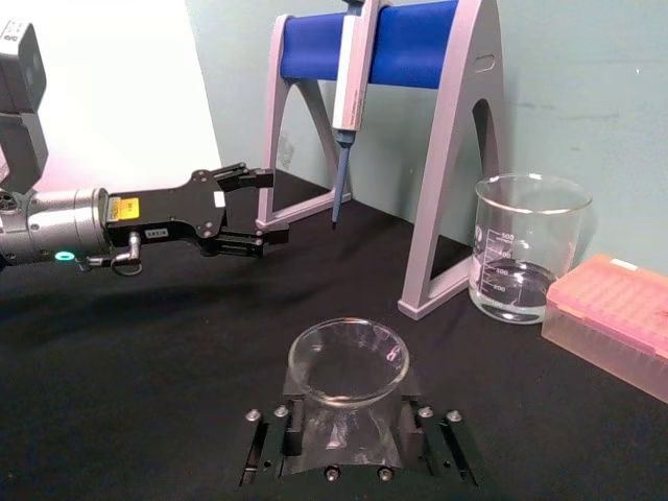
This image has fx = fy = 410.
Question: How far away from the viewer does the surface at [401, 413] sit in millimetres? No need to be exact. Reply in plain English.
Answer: The depth is 143 millimetres.

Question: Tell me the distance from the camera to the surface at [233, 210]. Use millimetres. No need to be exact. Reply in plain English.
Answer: About 668 millimetres from the camera.

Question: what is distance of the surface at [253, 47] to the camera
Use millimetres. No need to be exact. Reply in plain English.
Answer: Somewhere near 745 millimetres.

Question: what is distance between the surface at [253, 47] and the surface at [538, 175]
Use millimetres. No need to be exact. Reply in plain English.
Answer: Straight line: 575 millimetres.

